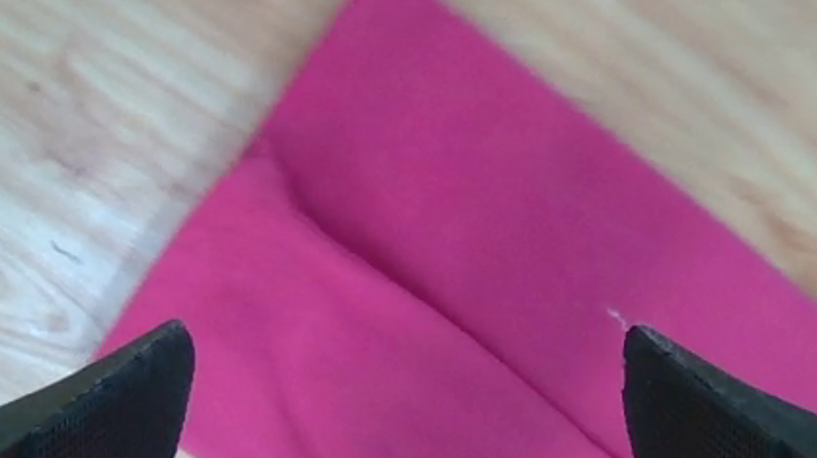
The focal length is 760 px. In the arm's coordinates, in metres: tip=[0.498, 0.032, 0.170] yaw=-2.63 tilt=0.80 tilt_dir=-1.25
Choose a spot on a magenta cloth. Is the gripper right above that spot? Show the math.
Magenta cloth: at (408, 285)
Where the gripper would land: (337, 267)
Offset right in the image: about 0.030 m
Offset up in the image: about -0.009 m
Image right, in the arm's axes = (cos(yaw), sin(yaw)) = (cos(-2.63), sin(-2.63)) = (-0.872, -0.490)
Image up, in the arm's axes = (-sin(yaw), cos(yaw)) = (0.490, -0.872)
Move = offset right * image right + offset up * image up = 0.030 * (-0.872, -0.490) + (-0.009) * (0.490, -0.872) = (-0.031, -0.007) m
Goal = tip + move = (0.498, 0.032) + (-0.031, -0.007) = (0.467, 0.025) m
Length of the move = sqrt((-0.031)^2 + (-0.007)^2) = 0.032 m
Lined up (within 0.02 m)? 0.032 >= 0.02, so no
